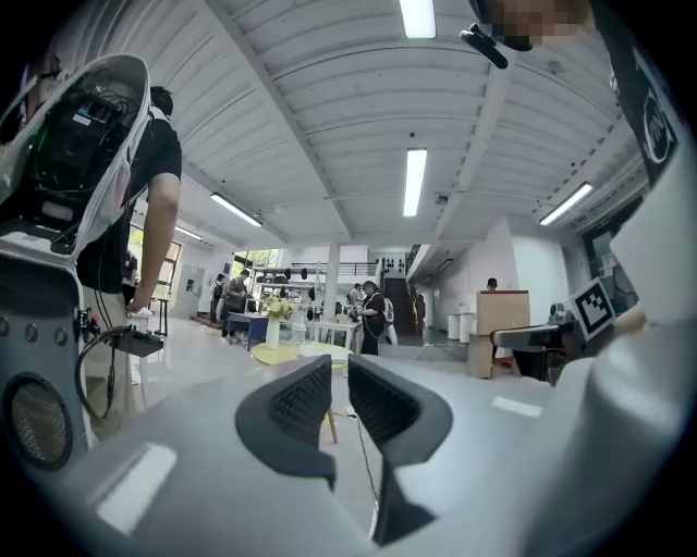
1. Let me know the depth of the distant table at (286, 353). I need it in metres. Number only.
0.81
2. Can you tell if the spot at pixel (430, 181) is closer to the camera than the spot at pixel (449, 170)? Answer yes or no.
no
3. camera to the spot at pixel (259, 193) distance pls
I need it in metres. Number only.
2.71
4. How far into the scene is the spot at pixel (217, 178), counting from the camera, in metres? Number only.
2.21
5. Measure how far the distant table at (286, 353) and the spot at pixel (217, 178) are from each other. I need it in metres. Number only.
3.16
6. Pick the nearer of the spot at pixel (383, 149) and the spot at pixel (407, 226).
spot at pixel (383, 149)
